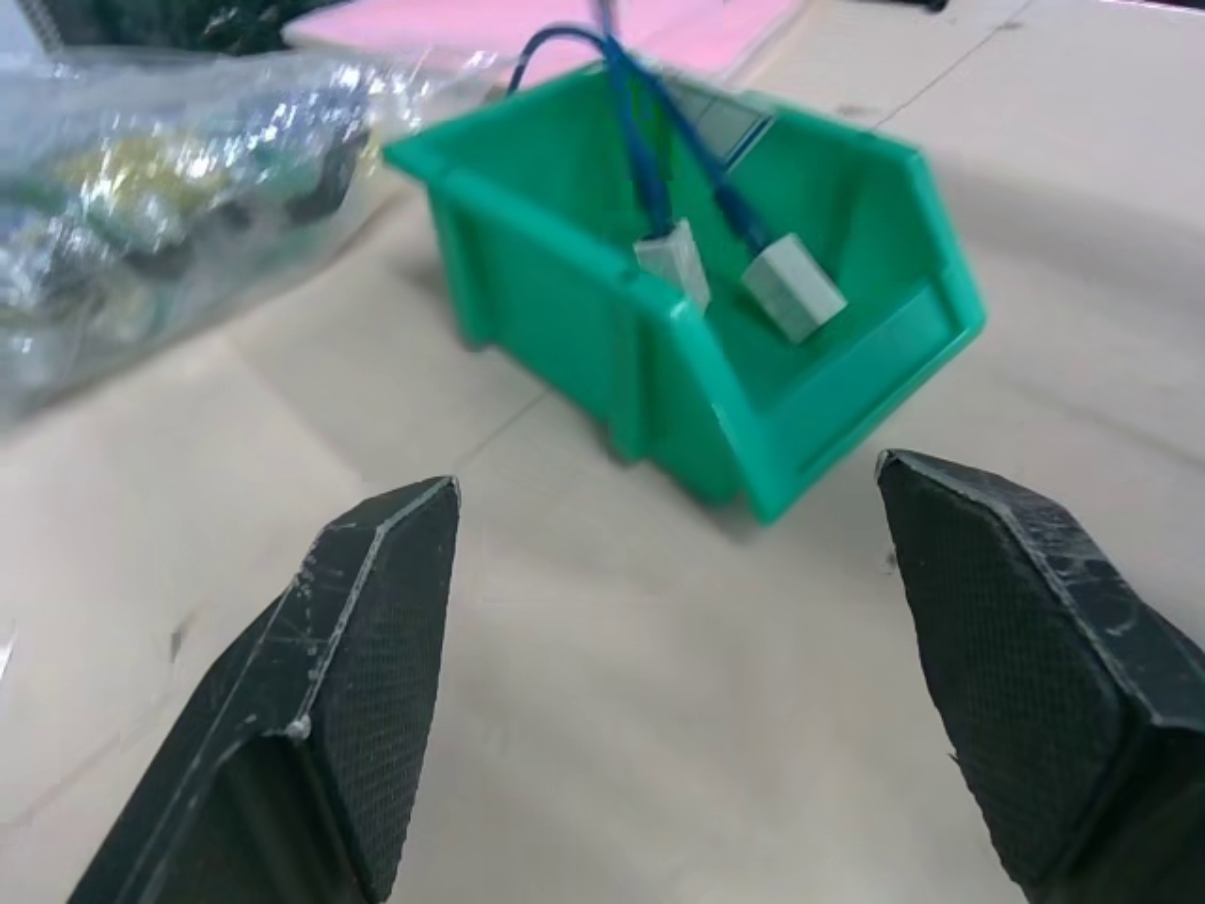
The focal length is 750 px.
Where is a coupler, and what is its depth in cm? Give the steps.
Position in the image: (786, 292)
Opposite edges: (763, 252), (822, 325)
Size in pixels = √((822 - 763)² + (325 - 252)²) = 94 px
Physical size ≈ 3.3 cm
Depth = focal length × physical size / size in pixels = 750 × 3.3 / 94 = 26.3 cm
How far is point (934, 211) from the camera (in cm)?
22.7
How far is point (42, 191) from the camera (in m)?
0.26
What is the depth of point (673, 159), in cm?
28.0
